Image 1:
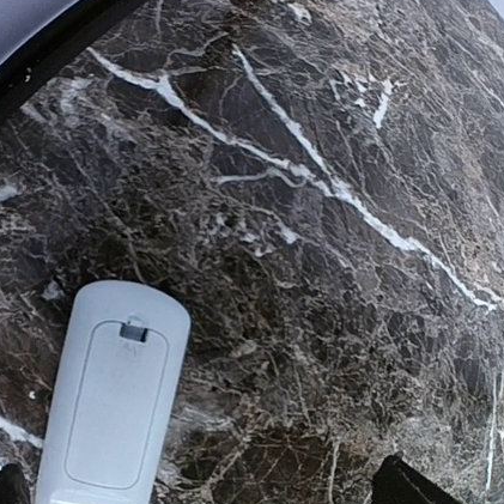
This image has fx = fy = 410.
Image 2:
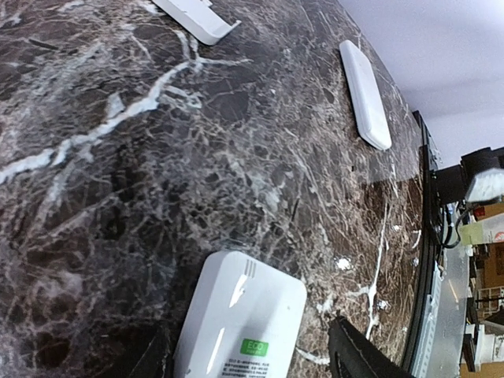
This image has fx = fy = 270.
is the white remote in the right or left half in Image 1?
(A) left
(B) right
(A)
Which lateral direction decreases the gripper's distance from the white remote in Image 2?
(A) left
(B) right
(B)
